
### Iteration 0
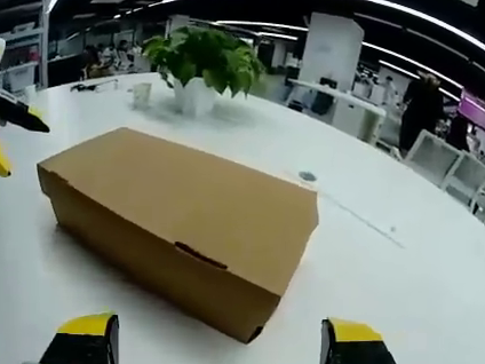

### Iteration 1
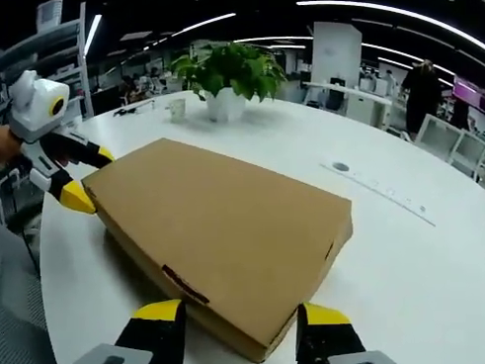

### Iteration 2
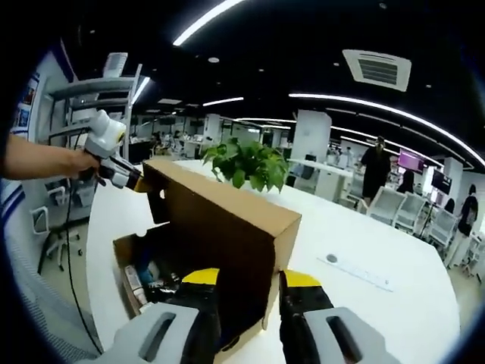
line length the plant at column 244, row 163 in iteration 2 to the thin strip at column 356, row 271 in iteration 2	21.2 inches
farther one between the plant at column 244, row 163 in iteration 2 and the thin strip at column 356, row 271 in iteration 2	the plant
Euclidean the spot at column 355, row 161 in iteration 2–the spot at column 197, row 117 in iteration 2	246.2 inches
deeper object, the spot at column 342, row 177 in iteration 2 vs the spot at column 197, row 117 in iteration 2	the spot at column 197, row 117 in iteration 2
